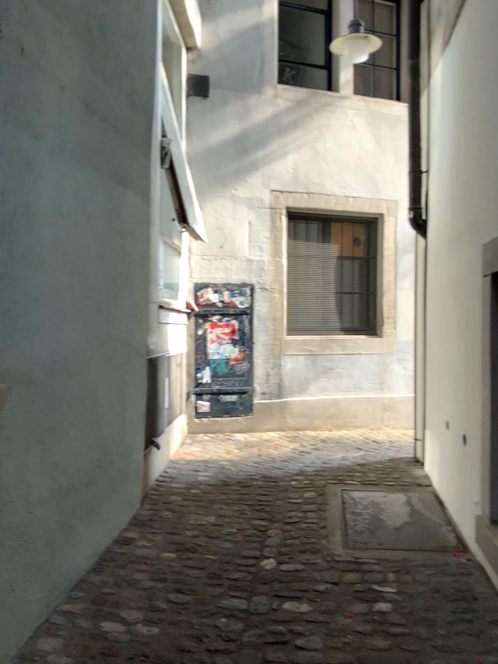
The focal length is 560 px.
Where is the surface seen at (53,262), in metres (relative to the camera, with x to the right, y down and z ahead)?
(-0.82, -0.29, 2.33)

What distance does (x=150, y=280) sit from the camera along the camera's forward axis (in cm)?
375

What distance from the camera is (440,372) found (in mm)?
3725

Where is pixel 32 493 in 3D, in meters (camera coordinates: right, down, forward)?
(-0.85, 0.64, 2.19)

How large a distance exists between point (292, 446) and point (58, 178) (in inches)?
126

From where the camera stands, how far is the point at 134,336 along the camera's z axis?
3.35m

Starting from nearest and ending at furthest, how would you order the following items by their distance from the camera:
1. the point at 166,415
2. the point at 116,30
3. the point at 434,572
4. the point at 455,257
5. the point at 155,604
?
the point at 155,604
the point at 434,572
the point at 116,30
the point at 455,257
the point at 166,415

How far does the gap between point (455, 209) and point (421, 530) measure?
1845 millimetres

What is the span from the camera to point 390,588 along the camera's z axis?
2.55 m

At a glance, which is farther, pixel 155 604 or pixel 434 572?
pixel 434 572

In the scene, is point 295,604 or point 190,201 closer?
point 295,604

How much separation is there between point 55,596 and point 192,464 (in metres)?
1.97

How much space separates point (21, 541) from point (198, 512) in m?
1.46

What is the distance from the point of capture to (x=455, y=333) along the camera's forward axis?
10.4 ft

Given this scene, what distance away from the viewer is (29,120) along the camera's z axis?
2.12 meters

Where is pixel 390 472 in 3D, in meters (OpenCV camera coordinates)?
(1.05, 1.05, 4.14)

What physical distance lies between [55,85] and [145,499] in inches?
97.4

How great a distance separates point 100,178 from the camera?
279 centimetres

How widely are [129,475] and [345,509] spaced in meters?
1.34

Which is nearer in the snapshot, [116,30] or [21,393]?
[21,393]

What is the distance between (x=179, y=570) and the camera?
2732mm

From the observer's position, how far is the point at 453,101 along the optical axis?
10.9 feet

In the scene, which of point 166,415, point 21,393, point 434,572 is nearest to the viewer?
point 21,393
